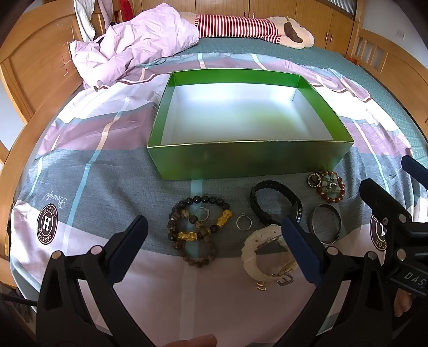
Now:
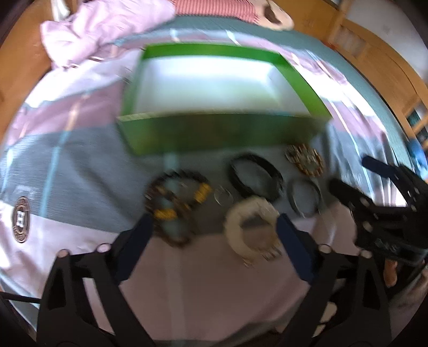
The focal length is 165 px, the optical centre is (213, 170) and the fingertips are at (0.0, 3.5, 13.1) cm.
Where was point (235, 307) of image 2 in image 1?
[244, 327]
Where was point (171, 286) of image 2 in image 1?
[185, 303]
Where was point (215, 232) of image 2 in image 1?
[234, 256]
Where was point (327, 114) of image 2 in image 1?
[349, 137]
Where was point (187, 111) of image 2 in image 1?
[213, 139]
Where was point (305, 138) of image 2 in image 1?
[328, 162]
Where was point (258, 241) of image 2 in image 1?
[273, 266]
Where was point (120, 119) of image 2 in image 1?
[148, 145]
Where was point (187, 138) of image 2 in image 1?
[212, 166]
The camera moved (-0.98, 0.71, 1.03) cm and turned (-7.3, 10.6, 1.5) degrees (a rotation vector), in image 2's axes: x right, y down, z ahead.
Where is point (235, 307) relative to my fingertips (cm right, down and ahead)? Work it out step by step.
Match in image 1: (244, 327)
Lens distortion: too large to triangulate
Estimated depth ≈ 13.3 cm
Right of the camera ≈ 2.4 cm
Down from the camera ≈ 15.2 cm
From the fingertips = (right, down, depth) - fingertips = (2.4, 15.2, 13.3) - (0.0, 3.5, 13.1) = (2.4, 11.7, 0.2) cm
If I closed now, would that point be between the fingertips? no
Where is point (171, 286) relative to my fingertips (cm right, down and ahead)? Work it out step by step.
Match in image 1: (185, 303)
Lens distortion: too large to triangulate
Estimated depth ≈ 13.7 cm
Right of the camera ≈ -4.5 cm
Down from the camera ≈ 12.2 cm
From the fingertips = (right, down, depth) - fingertips = (-4.5, 12.2, 13.7) - (0.0, 3.5, 13.1) = (-4.5, 8.7, 0.6) cm
If I closed now, would that point be between the fingertips? no
